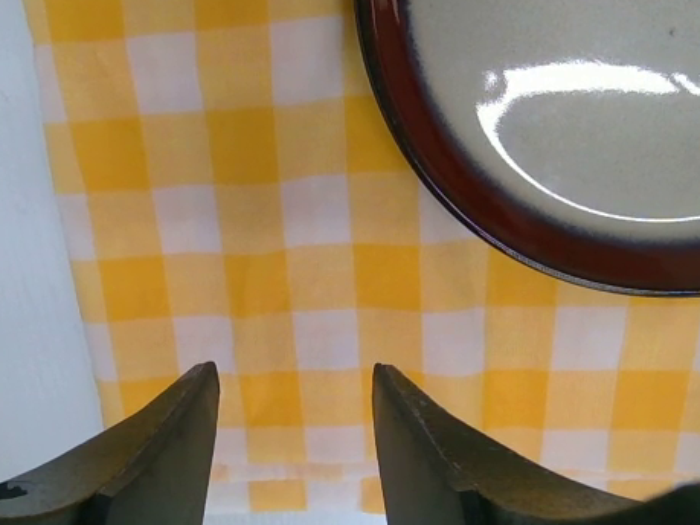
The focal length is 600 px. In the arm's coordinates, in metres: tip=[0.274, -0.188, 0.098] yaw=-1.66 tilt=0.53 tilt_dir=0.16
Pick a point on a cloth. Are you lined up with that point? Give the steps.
Cloth: pixel (253, 229)
Going straight down, the gripper lands at: (326, 278)
Gap right in the image ≈ -0.026 m
Gap up in the image ≈ 0.018 m
Image right, in the arm's axes = (cos(yaw), sin(yaw)) = (cos(-1.66), sin(-1.66)) = (-0.089, -0.996)
Image up, in the arm's axes = (-sin(yaw), cos(yaw)) = (0.996, -0.089)
Move = gap right × image right + gap up × image up = -0.026 × (-0.089, -0.996) + 0.018 × (0.996, -0.089) = (0.020, 0.024) m
Target = tip + move = (0.274, -0.188) + (0.020, 0.024) = (0.294, -0.164) m
Distance to move = √(0.020² + 0.024²) = 0.031 m
Lined up (within 0.02 m)? 0.031 ≥ 0.02, so no
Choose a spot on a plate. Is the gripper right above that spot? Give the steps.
Plate: pixel (578, 87)
Going straight down, the gripper lands at: (326, 278)
Gap right in the image ≈ 0.077 m
Gap up in the image ≈ 0.066 m
Image right, in the arm's axes = (cos(yaw), sin(yaw)) = (cos(-1.66), sin(-1.66)) = (-0.089, -0.996)
Image up, in the arm's axes = (-sin(yaw), cos(yaw)) = (0.996, -0.089)
Move = gap right × image right + gap up × image up = 0.077 × (-0.089, -0.996) + 0.066 × (0.996, -0.089) = (0.059, -0.083) m
Target = tip + move = (0.274, -0.188) + (0.059, -0.083) = (0.333, -0.271) m
Distance to move = √(0.059² + (-0.083)²) = 0.102 m
Lined up (within 0.02 m)? 0.102 ≥ 0.02, so no
